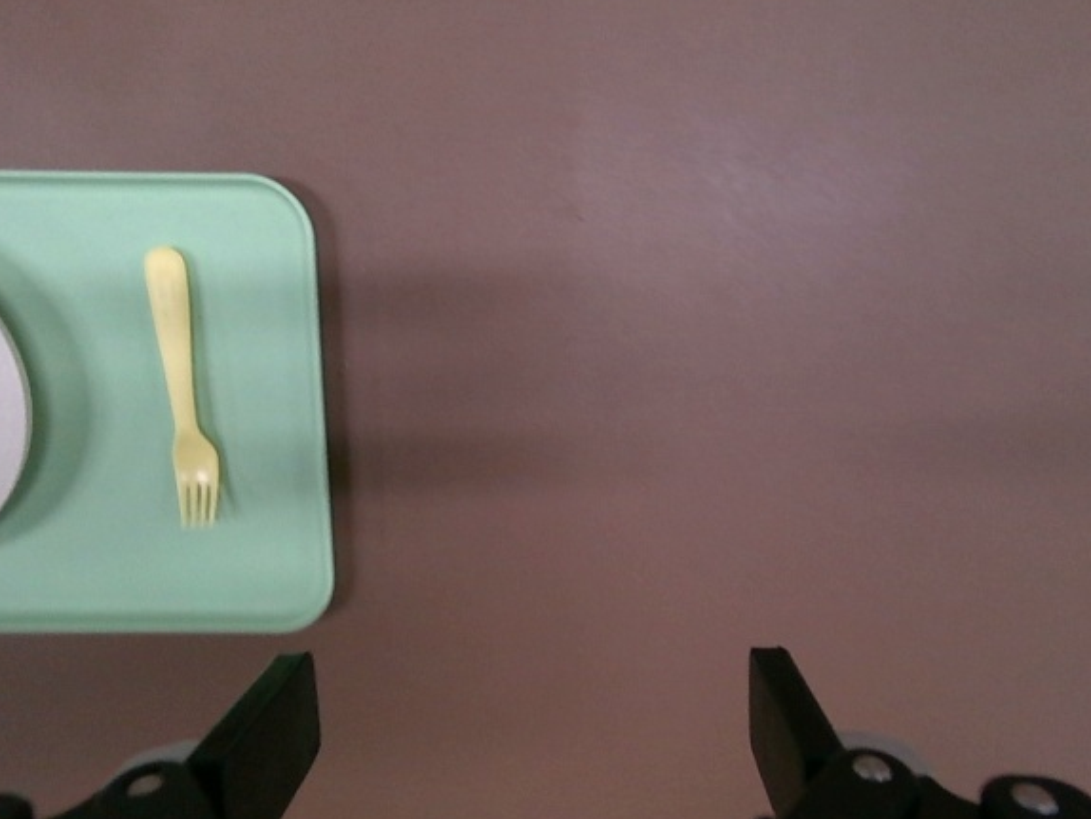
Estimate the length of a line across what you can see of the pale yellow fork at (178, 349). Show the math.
Real span ≈ 16.2 cm
Edge pixels: (164, 247), (204, 525)
Span in pixels = √((204 - 164)² + (525 - 247)²) = 281 px
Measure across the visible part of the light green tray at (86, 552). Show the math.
Real span ≈ 27.0 cm
Edge pixels: (151, 175), (151, 629)
Span in pixels = 629 - 175 = 454 px
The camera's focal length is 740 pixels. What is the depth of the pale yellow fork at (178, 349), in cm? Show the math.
Depth = focal length · real span / span in pixels = 740 · 16.2 / 281 = 42.7 cm
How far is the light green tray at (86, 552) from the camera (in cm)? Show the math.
Depth = focal length · real span / span in pixels = 740 · 27.0 / 454 = 44.0 cm
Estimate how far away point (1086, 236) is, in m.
0.412
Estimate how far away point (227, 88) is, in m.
0.388
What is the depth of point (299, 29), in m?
0.383
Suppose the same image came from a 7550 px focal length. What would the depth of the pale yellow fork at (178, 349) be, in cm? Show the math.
Depth = focal length · real span / span in pixels = 7550 · 16.2 / 281 = 435.3 cm
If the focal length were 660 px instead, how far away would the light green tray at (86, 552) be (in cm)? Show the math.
Depth = focal length · real span / span in pixels = 660 · 27.0 / 454 = 39.3 cm
